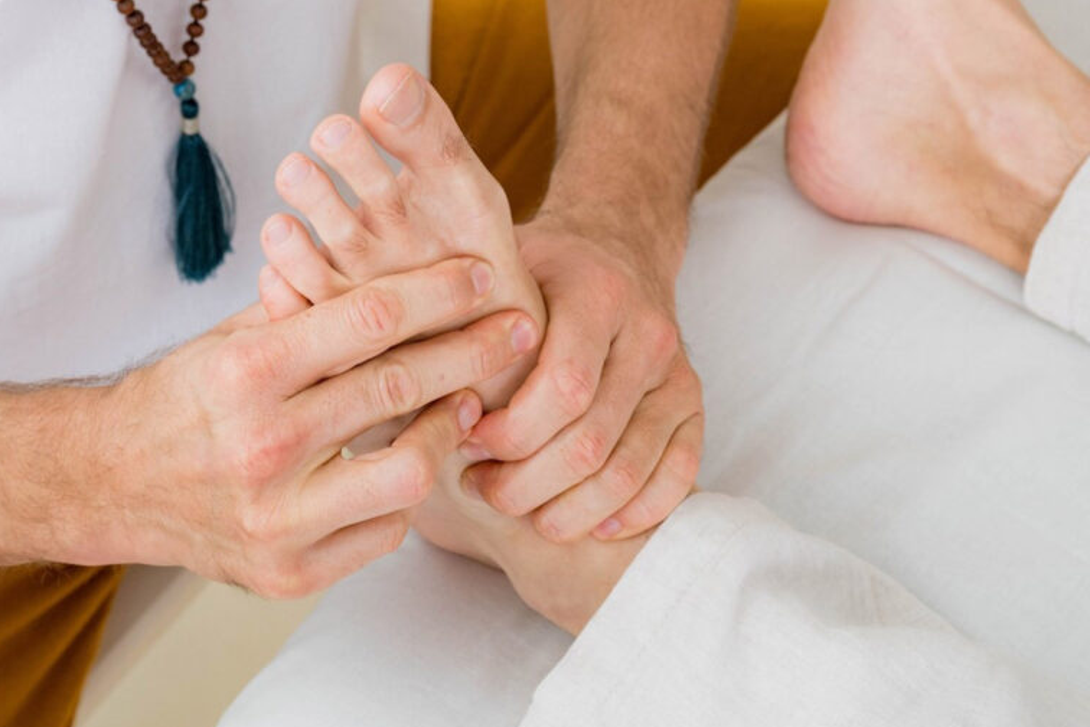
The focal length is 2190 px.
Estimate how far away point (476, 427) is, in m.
0.713
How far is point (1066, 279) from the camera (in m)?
0.802
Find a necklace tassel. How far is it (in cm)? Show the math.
Pixel: (201, 202)
Opposite edges: (189, 97), (205, 279)
Span in pixels = sqrt((205 - 189)^2 + (279 - 97)^2) = 183 px
Physical span: about 7.0 cm
Distance = focal length * physical span / span in pixels = 2190 * 7.0 / 183 = 83.8 cm
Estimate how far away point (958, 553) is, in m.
0.751
